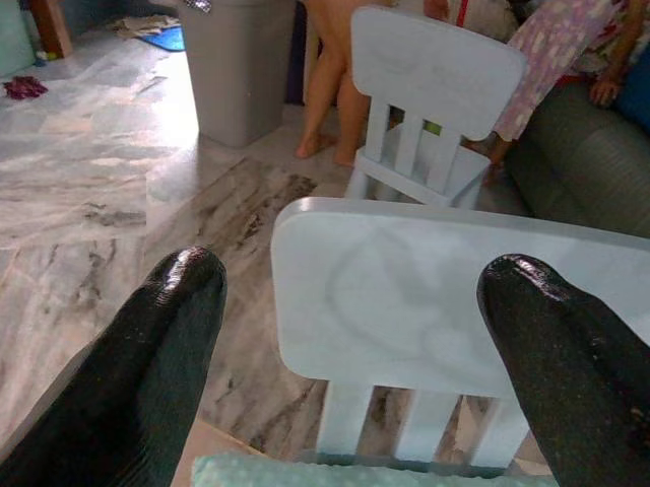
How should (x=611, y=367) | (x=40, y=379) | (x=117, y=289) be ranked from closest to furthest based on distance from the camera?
(x=611, y=367), (x=40, y=379), (x=117, y=289)

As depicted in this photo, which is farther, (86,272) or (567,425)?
(86,272)

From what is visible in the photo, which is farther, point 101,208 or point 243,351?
point 101,208

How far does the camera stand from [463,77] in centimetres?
77.9

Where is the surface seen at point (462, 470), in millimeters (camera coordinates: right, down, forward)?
(159, 271, 483)

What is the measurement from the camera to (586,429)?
0.066 meters

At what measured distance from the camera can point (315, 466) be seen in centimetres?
44.5

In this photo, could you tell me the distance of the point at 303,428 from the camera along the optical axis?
83.0 cm

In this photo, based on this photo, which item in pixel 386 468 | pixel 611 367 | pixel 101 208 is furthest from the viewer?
pixel 101 208

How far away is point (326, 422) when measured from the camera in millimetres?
450

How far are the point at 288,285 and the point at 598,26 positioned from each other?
4.005ft

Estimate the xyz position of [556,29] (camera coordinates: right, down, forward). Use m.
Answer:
(0.629, -0.583, 1.130)

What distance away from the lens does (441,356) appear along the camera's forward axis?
38.7 centimetres

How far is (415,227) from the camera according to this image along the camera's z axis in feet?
1.041

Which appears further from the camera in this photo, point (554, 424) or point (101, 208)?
point (101, 208)

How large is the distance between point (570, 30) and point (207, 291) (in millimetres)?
1359

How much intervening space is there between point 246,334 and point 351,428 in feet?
1.812

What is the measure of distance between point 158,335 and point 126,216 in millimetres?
1255

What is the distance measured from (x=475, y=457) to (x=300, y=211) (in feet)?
1.206

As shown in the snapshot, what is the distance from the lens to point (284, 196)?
4.402 feet

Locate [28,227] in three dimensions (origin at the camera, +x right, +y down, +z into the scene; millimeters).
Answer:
(-812, -36, 1113)

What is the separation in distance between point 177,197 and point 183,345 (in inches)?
50.67

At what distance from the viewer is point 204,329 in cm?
8.8
